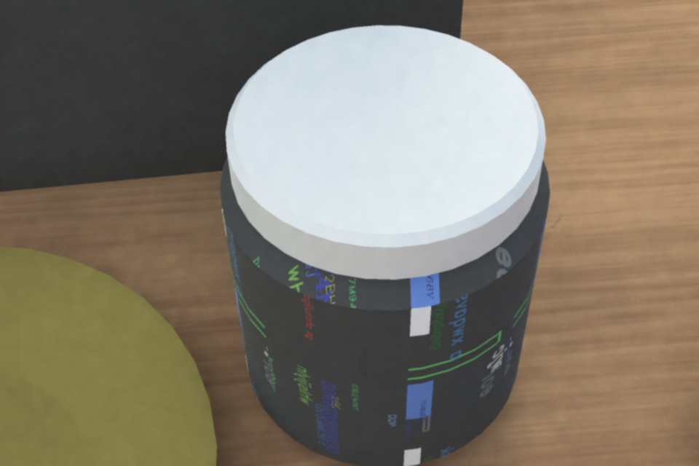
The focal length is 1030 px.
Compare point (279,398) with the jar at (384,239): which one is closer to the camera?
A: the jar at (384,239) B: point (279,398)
A: the jar at (384,239)

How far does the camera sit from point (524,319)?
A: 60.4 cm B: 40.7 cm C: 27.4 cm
C: 27.4 cm

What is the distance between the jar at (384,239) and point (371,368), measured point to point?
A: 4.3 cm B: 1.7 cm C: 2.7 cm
A: 4.3 cm

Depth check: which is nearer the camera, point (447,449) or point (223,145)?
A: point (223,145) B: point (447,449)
B: point (447,449)

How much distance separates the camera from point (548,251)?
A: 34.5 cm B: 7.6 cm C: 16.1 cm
A: 34.5 cm

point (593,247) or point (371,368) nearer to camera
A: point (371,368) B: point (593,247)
A: point (371,368)

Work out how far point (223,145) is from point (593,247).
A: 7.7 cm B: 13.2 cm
B: 13.2 cm

